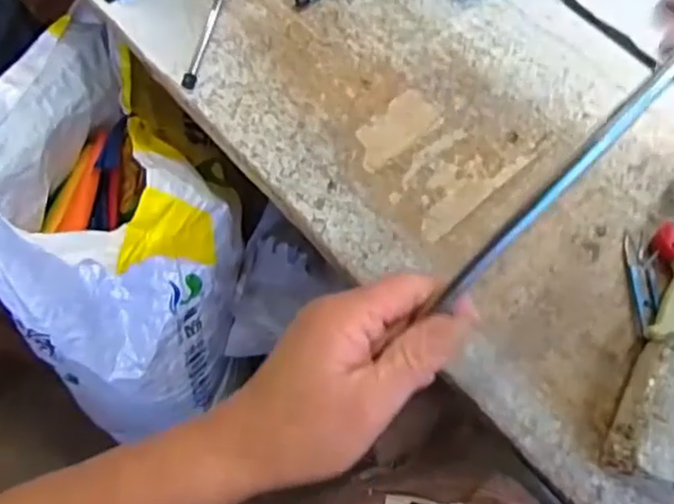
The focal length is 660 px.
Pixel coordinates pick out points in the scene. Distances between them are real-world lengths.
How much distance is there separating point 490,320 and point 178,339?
0.452m

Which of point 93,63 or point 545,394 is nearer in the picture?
point 545,394

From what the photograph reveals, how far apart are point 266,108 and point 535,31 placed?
32.8 centimetres

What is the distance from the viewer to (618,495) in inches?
21.32

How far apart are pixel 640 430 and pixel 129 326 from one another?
0.607 m

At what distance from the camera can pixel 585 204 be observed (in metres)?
0.650

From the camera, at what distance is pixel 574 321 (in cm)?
60.8

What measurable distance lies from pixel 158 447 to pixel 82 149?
0.735m

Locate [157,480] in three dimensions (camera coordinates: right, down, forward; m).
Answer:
(-0.075, 0.096, 0.283)

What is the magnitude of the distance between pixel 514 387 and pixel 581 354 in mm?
70

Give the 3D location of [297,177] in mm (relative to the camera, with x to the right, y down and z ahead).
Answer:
(-39, -75, 652)

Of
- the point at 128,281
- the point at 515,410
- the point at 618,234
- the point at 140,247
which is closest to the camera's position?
the point at 515,410

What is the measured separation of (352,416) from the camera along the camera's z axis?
0.874 feet

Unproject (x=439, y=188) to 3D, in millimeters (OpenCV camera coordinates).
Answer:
(103, -64, 654)

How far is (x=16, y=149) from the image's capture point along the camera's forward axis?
2.499 ft

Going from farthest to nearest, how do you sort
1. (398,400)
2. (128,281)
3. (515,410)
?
(128,281) → (515,410) → (398,400)

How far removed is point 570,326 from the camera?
0.605 metres

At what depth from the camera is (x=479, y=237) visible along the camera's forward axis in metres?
0.633

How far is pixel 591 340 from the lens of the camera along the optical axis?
0.599m

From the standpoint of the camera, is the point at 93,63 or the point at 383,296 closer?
the point at 383,296

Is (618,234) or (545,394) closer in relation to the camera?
(545,394)

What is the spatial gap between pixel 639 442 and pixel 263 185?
1.313ft

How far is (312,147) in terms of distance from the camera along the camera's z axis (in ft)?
2.192
